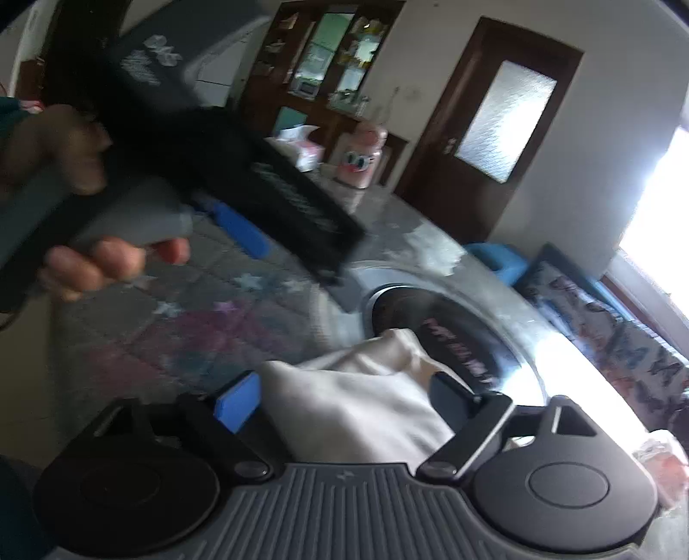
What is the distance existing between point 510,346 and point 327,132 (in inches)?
77.66

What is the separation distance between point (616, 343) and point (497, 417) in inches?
74.32

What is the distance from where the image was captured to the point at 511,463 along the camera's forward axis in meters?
0.05

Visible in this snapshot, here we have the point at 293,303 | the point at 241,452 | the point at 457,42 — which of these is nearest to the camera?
the point at 241,452

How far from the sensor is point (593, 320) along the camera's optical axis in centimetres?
134.9

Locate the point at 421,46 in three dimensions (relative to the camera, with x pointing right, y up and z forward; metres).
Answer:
(0.630, 2.062, 1.967)

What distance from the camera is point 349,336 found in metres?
0.27

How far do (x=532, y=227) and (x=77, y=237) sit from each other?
2.12m

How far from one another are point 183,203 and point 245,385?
8.8 centimetres

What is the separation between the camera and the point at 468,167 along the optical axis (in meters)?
2.13

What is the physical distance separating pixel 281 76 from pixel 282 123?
2.384 ft

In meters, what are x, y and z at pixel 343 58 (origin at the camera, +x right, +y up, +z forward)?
(-0.014, 2.422, 2.576)

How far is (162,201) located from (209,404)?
0.09 metres

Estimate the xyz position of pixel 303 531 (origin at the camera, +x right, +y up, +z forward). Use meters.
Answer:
(-0.006, -0.034, 0.038)

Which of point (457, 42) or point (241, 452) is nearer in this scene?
point (241, 452)

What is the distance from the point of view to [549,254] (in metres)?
1.61

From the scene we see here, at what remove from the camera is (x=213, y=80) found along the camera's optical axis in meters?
2.84

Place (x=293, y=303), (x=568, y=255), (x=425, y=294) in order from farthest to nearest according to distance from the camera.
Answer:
(x=568, y=255) > (x=425, y=294) > (x=293, y=303)

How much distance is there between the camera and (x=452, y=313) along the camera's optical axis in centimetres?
39.7

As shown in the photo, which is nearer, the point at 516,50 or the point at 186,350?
the point at 186,350

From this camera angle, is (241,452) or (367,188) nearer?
(241,452)

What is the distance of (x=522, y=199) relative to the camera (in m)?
1.74

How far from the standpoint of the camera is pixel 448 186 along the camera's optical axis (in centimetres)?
223.9
